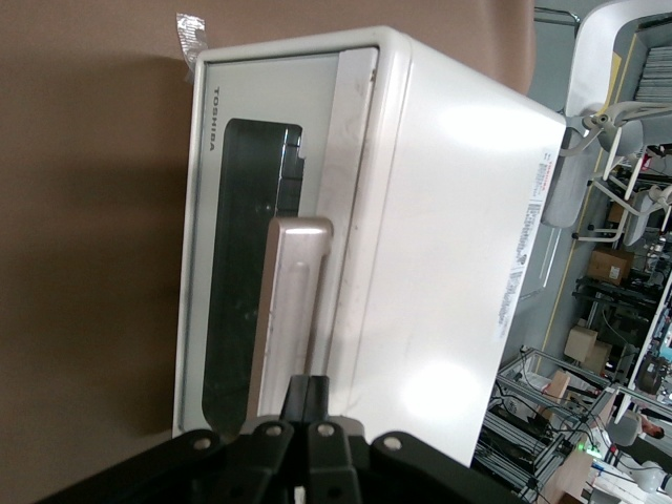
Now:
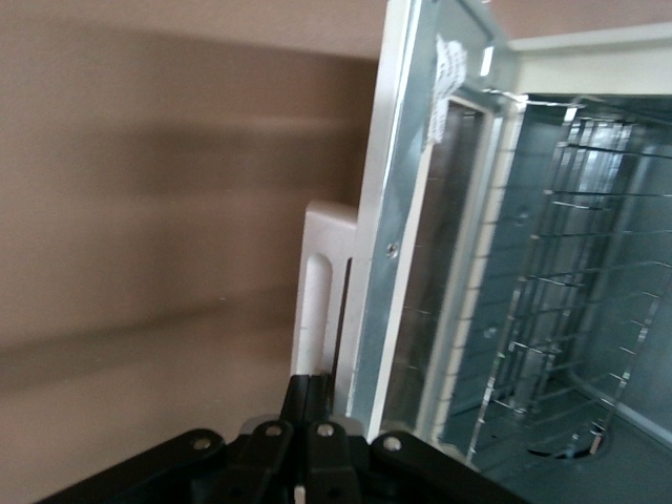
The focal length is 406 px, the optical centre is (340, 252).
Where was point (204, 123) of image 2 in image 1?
out of view
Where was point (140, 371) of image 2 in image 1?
out of view
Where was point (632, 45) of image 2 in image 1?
[256, 58]
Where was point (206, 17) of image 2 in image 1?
out of view
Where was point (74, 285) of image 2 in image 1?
out of view
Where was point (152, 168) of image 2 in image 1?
out of view
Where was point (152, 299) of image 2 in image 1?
out of view
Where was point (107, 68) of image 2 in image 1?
out of view
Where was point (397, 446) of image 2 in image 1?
on the gripper
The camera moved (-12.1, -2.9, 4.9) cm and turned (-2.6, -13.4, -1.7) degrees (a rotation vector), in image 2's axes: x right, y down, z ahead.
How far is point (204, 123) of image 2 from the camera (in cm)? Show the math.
In image 1: out of view, so can't triangulate
Estimated depth ~ 19.1 cm
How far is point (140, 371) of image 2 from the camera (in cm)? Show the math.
In image 1: out of view, so can't triangulate
Estimated depth ~ 21.5 cm
